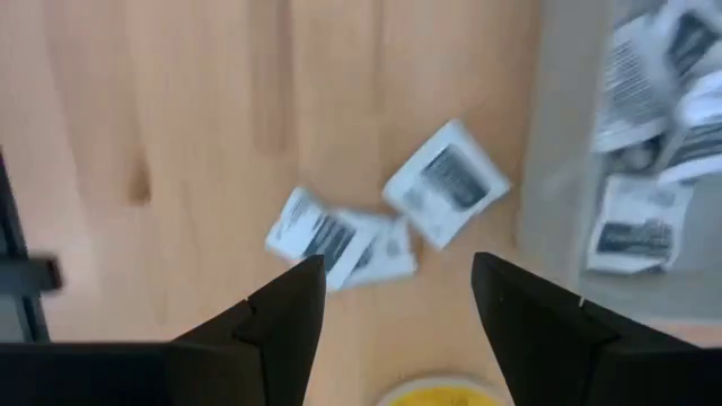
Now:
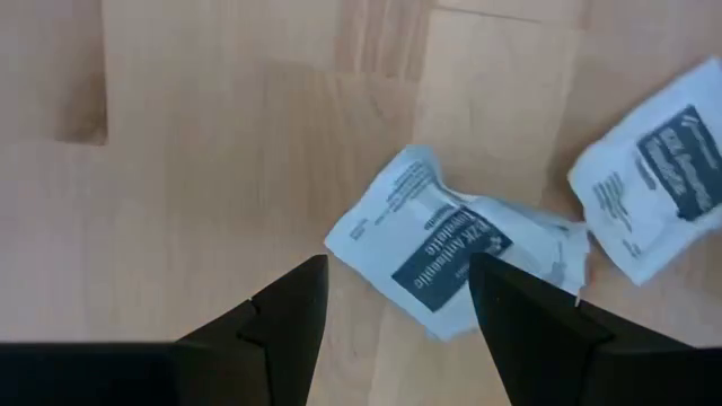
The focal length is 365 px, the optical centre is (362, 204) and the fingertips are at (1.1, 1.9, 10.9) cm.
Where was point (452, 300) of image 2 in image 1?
[333, 269]
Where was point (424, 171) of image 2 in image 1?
[301, 200]
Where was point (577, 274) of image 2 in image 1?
[402, 248]
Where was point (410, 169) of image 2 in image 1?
[297, 201]
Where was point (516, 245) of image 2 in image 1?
[363, 234]
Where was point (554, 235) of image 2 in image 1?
[385, 226]
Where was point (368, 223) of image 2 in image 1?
[283, 230]
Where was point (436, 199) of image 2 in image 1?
[314, 214]
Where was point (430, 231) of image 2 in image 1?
[315, 231]
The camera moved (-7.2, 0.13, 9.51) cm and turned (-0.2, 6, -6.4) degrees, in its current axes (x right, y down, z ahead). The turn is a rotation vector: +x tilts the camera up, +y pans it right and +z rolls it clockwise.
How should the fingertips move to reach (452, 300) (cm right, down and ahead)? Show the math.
Match in image 1: (333, 269)
Lens distortion: small
Without the rotation = (333, 269) rotated by (0.2, -6, 6.4) degrees = (287, 263)
Parallax in x = 287 - 452 = -165 px
Pixels from centre = 287 - 362 = -75 px
Depth = (focal length × move right - pixels from centre × move ahead) / parallax = (365 × (-7.2) - (-75) × 9.51) / (-165) = (-2628 - (-713.25)) / (-165) = -1914.75 / (-165) = 11.6 cm
Right of the camera = (x - centre x) × depth / focal length = (452 - 362) × 11.6 / 365 = 2.9 cm
Down from the camera = (y - centre y) × depth / focal length = (300 - 204) × 11.6 / 365 = 3.1 cm
From the fingertips = (right, down, depth) - fingertips = (2.9, 3.1, 11.6) - (1.1, 1.9, 10.9) = (1.8, 1.2, 0.7) cm
Between the fingers? maybe
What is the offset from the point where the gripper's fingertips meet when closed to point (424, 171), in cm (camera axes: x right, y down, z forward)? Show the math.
Match in image 1: (301, 200)
Lens distortion: small
Without the rotation = (301, 200) rotated by (0.2, -6, 6.4) degrees = (262, 190)
Parallax in x = 262 - 424 = -162 px
Pixels from centre = 262 - 362 = -100 px
Depth = (focal length × move right - pixels from centre × move ahead) / parallax = (365 × (-7.2) - (-100) × 9.51) / (-162) = (-2628 - (-951)) / (-162) = -1677 / (-162) = 10.4 cm
Right of the camera = (x - centre x) × depth / focal length = (424 - 362) × 10.4 / 365 = 1.8 cm
Down from the camera = (y - centre y) × depth / focal length = (171 - 204) × 10.4 / 365 = -0.9 cm
From the fingertips = (right, down, depth) - fingertips = (1.8, -0.9, 10.4) - (1.1, 1.9, 10.9) = (0.7, -2.8, -0.5) cm
Between the fingers? no
